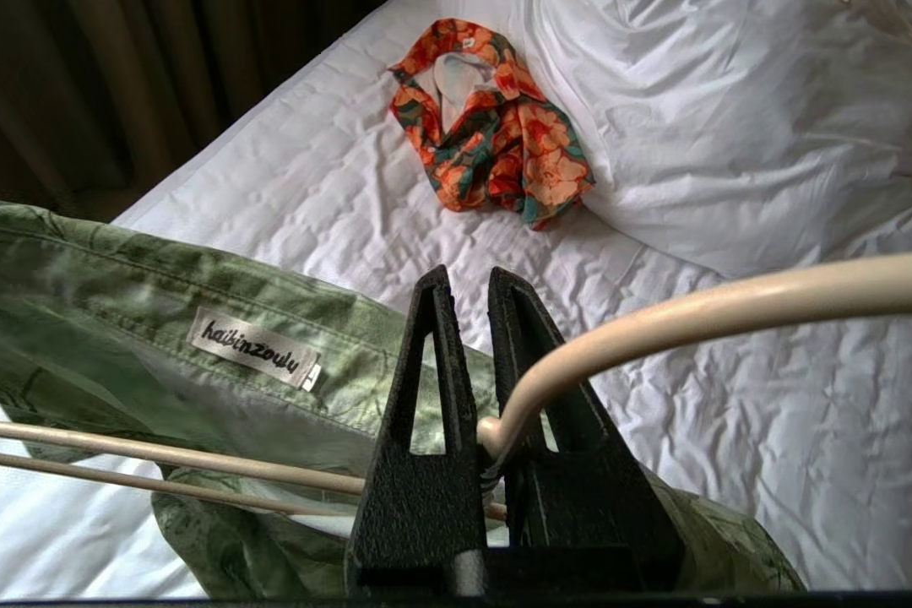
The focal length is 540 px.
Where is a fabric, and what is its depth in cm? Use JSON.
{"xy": [491, 133], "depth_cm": 82.1}
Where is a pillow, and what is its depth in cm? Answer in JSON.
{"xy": [761, 115], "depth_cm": 71.2}
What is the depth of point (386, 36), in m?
1.07
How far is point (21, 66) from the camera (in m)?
1.30
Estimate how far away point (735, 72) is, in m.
0.71
